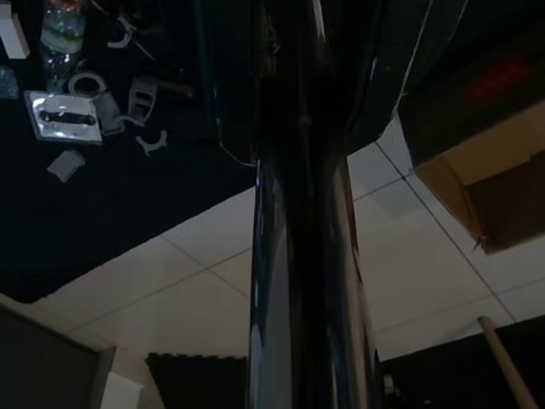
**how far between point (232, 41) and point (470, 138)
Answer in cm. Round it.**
76 centimeters

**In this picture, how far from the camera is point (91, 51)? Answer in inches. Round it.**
33 inches

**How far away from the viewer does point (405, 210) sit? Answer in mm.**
1129 millimeters

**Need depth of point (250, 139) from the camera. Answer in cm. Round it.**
9 centimeters

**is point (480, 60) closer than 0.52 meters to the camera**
no

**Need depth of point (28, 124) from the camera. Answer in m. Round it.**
0.95 meters

